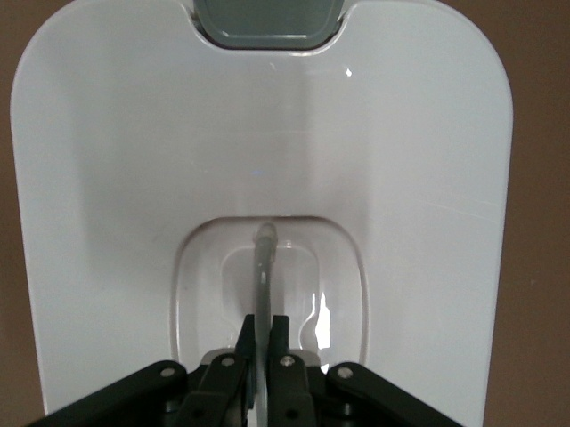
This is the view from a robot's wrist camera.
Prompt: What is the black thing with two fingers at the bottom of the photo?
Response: A robot gripper

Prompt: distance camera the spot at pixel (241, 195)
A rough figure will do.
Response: 17 centimeters.

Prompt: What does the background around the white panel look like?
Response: It is a plain brown surface.

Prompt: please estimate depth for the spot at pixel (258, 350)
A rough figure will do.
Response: 14 centimeters.

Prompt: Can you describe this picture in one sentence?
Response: A black two-fingered gripper is at a thin, upright grey bar in the recess of a glossy white plastic panel with rounded corners, with a grey-green piece at its top edge and a brown surface around it.

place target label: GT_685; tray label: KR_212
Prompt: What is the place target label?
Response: GT_685

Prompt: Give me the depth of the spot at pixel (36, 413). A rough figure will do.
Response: 36 centimeters.

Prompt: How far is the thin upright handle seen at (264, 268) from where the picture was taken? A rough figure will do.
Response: 16 centimeters.

